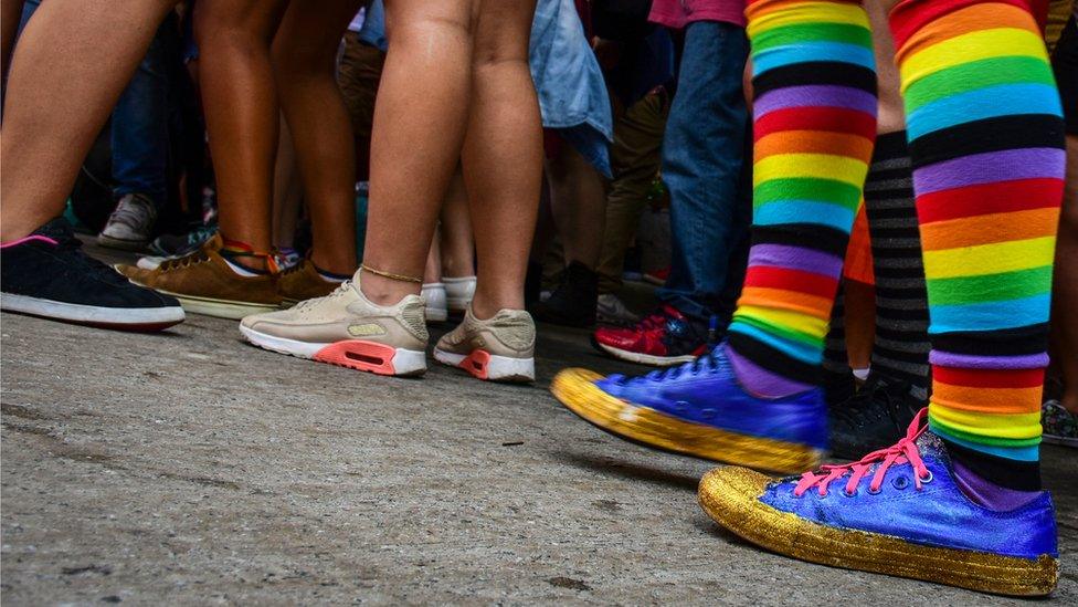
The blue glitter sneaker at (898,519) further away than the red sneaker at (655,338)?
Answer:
No
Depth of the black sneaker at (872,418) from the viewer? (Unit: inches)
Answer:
70.9
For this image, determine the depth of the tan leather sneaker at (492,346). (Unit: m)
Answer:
2.016
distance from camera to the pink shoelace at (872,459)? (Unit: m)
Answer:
1.431
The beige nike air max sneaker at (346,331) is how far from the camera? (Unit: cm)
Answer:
190.7
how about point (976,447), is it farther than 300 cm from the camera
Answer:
No
